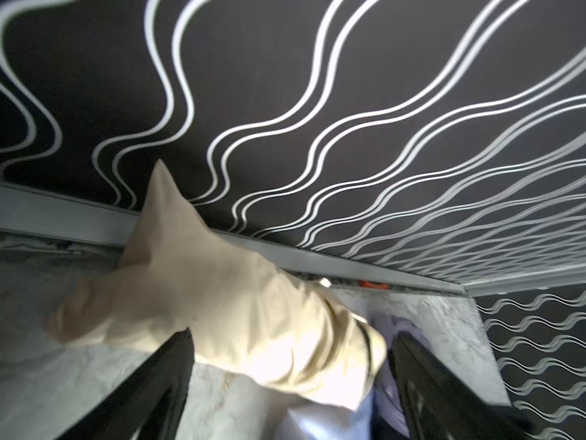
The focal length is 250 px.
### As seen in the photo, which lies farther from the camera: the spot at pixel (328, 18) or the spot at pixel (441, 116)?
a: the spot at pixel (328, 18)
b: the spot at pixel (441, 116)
b

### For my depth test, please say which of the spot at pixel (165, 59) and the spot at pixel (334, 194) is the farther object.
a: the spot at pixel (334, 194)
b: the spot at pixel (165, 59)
a

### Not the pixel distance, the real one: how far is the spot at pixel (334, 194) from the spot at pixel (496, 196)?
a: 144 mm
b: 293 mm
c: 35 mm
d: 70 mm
a

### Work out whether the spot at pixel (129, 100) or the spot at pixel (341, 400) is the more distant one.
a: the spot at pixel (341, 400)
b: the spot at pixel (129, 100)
a

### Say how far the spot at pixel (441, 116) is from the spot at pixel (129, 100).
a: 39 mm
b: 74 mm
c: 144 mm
c

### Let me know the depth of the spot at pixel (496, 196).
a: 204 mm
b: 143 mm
a

